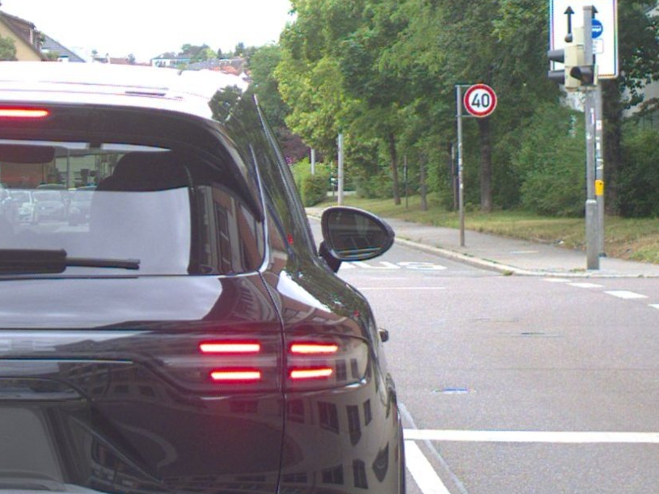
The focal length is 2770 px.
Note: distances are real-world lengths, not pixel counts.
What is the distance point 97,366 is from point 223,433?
278 millimetres

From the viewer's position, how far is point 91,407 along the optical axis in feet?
17.2

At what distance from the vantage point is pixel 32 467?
537 centimetres

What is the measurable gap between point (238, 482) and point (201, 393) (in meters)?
0.18

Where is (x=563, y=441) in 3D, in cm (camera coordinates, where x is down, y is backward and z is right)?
(98, -1411, 118)

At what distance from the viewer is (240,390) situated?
546 cm

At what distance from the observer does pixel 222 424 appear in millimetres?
5349

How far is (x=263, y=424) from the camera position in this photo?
17.6 ft

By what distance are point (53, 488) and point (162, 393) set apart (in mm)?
275

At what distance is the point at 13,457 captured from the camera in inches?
212

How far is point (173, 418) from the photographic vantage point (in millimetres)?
5349

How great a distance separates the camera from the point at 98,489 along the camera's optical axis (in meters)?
5.41

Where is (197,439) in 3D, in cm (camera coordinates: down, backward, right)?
(37, -537, -26)

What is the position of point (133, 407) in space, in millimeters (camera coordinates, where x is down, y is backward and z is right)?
(304, -5273, -373)

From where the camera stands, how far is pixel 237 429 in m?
5.38

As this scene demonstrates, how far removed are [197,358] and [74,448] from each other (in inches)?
11.4

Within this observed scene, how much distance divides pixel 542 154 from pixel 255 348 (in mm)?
68028

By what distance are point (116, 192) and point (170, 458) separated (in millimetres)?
562
